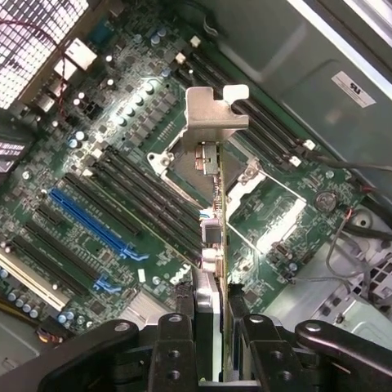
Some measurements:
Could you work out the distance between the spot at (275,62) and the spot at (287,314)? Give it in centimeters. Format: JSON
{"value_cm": 25.6}
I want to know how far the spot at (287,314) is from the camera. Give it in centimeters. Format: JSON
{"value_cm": 34.9}
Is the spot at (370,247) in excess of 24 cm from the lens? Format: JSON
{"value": true}
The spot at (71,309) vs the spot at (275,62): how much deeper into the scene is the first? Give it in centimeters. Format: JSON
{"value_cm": 6.5}
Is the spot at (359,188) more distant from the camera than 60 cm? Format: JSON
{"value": false}
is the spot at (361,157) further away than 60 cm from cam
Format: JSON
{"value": false}
